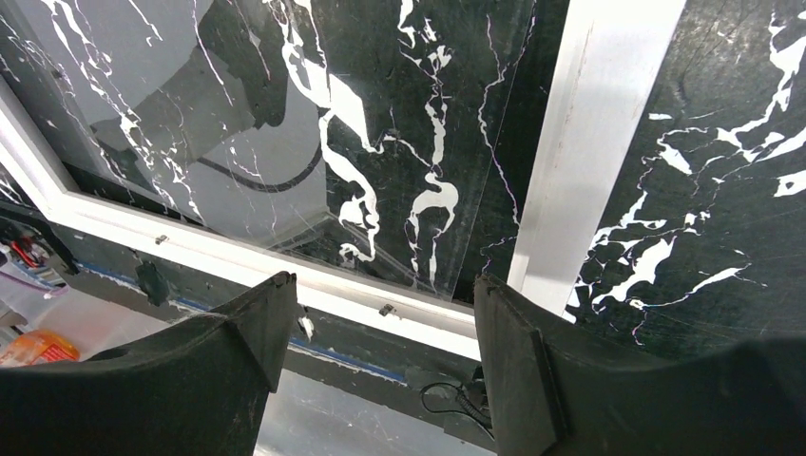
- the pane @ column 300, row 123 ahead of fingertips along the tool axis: 0.071 m
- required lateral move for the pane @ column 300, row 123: Left
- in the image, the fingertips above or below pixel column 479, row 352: Above
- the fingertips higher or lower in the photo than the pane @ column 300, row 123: Lower
